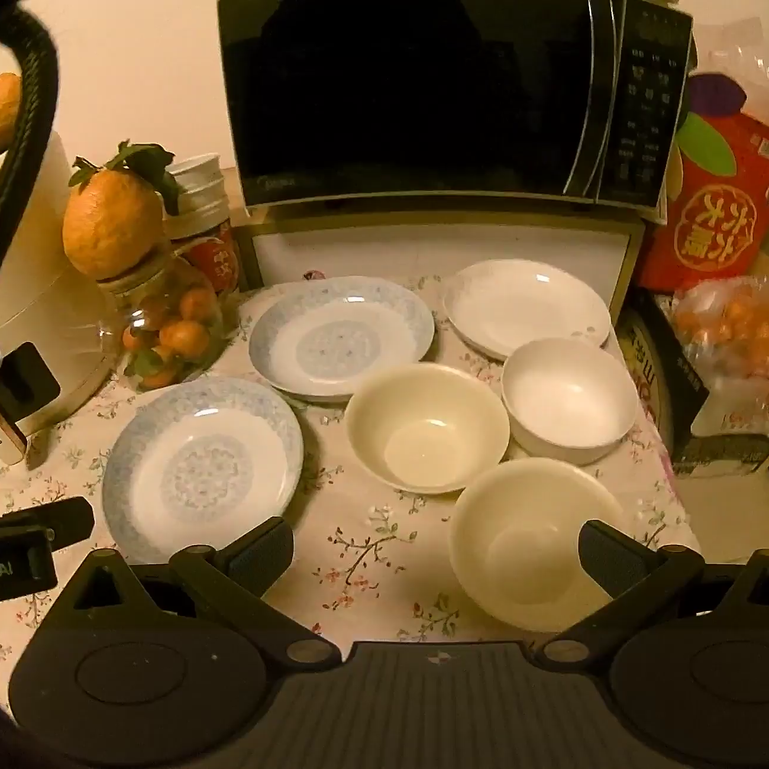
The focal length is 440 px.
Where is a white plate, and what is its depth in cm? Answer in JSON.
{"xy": [330, 332], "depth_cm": 44.7}
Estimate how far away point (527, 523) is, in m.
0.313
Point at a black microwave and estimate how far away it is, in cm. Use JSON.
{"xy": [350, 97], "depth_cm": 32.4}
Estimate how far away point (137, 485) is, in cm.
31.3
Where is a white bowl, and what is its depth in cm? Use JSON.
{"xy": [426, 428], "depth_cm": 36.3}
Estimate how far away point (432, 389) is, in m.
0.356
